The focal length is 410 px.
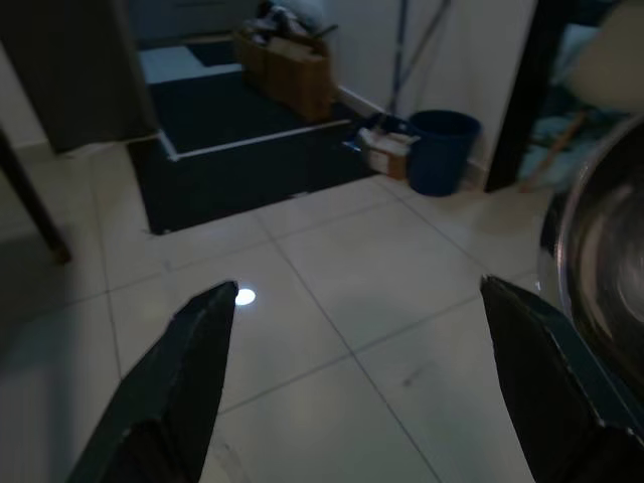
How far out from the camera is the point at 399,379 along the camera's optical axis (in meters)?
0.993

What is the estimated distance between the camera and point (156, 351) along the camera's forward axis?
0.077 m

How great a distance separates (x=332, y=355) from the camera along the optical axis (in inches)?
41.21

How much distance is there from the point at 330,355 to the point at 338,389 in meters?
0.096

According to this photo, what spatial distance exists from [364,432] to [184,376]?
927 millimetres

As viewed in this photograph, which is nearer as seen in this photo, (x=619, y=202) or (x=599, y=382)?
(x=599, y=382)

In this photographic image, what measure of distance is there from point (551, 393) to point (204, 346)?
0.221ft

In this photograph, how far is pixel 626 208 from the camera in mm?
191

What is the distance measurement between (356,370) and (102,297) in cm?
78.9

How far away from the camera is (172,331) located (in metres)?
0.082

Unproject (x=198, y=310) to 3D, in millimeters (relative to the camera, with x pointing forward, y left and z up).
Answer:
(89, 27, -15)

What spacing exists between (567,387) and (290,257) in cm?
128.6

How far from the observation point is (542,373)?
7.9 cm

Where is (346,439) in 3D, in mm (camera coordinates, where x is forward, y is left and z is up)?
(893, -47, -434)

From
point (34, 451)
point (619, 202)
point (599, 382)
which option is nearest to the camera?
point (599, 382)

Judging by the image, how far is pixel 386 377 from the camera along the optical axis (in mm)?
996

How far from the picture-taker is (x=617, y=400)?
64 mm

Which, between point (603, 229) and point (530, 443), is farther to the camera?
point (603, 229)

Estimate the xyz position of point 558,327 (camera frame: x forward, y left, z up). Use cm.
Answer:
(7.9, -4.5, -1.7)

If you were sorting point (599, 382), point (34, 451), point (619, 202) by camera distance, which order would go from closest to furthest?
point (599, 382), point (619, 202), point (34, 451)

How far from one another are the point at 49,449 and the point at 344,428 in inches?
25.24

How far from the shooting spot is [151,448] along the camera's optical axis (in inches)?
2.59

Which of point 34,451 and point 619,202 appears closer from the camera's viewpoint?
point 619,202
